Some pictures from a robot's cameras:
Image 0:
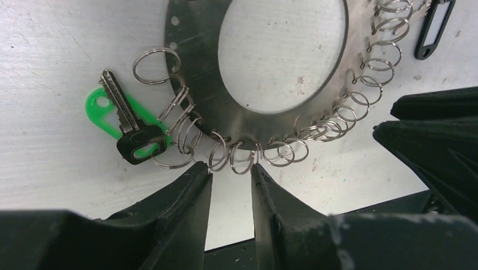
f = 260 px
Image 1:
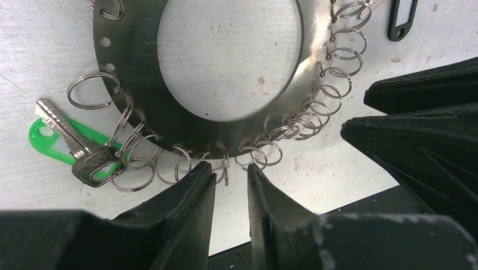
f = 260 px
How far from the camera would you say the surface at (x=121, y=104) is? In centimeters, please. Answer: Maybe 13.0 cm.
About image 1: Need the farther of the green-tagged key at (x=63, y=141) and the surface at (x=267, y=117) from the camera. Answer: I think the surface at (x=267, y=117).
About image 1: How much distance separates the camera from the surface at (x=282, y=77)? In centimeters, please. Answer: Roughly 16.6 cm.
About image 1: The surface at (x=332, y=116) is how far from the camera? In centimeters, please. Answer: It's 20.4 cm away.
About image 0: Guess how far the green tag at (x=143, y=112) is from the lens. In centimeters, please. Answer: The green tag at (x=143, y=112) sits about 13.6 cm away.
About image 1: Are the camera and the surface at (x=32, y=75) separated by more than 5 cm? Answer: yes
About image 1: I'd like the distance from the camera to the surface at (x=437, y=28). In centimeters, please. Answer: I'd estimate 20.8 cm.
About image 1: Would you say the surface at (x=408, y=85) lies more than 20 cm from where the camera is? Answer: no
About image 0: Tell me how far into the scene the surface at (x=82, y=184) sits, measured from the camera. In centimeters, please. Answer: Roughly 14.3 cm.
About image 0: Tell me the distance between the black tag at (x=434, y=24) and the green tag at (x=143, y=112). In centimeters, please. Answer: My estimate is 21.5 cm.
